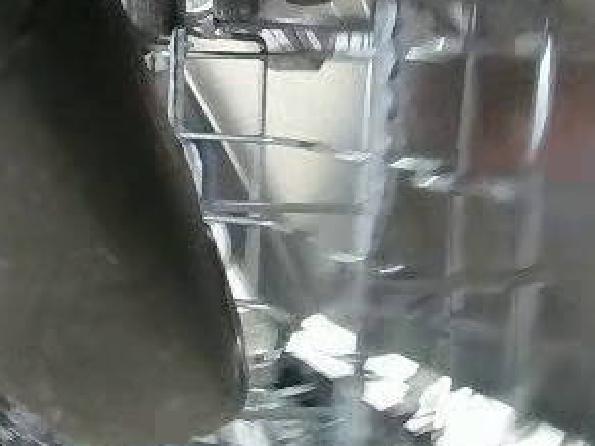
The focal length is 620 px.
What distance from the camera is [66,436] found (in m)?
0.091

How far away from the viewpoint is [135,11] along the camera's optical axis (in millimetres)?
132

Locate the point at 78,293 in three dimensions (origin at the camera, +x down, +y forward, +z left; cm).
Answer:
(0.8, 7.0, 2.5)

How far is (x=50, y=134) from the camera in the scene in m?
0.056

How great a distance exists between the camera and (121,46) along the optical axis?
0.062 metres

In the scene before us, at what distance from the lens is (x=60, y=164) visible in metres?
0.059

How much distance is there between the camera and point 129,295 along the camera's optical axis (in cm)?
7.5

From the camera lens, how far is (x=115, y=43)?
6.1 centimetres

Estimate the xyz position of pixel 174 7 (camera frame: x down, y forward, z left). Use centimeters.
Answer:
(-5.2, 14.2, 2.9)

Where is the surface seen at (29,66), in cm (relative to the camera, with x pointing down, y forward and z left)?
(-1.4, 5.1, 2.4)

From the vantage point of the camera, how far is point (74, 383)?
81 mm

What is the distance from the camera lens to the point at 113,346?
0.079 m
